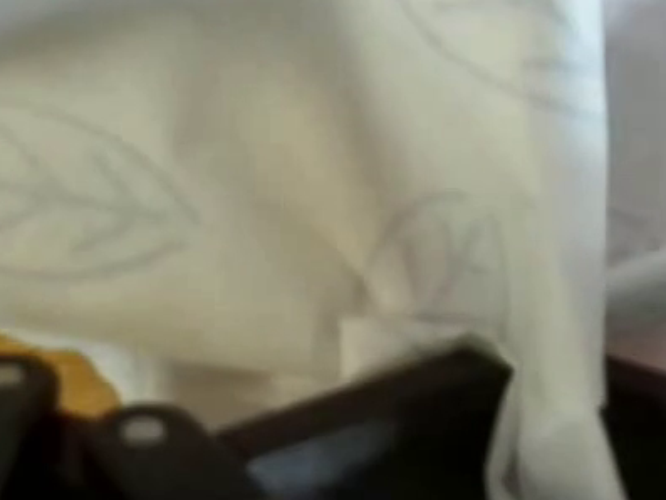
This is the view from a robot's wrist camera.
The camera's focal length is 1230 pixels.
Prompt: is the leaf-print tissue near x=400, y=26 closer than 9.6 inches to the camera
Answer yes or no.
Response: yes

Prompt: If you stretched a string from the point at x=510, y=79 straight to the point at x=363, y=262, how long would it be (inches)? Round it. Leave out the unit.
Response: 1

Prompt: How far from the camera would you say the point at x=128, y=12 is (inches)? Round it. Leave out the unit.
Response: 6

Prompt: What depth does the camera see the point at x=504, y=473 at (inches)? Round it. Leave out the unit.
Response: 5

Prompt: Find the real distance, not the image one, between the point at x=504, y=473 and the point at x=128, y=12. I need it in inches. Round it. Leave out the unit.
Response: 3

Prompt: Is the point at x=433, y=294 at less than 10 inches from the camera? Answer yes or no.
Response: yes

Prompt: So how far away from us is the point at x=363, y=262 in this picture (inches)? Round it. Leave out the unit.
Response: 6

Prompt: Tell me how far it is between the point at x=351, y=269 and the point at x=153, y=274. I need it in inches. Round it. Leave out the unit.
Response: 1

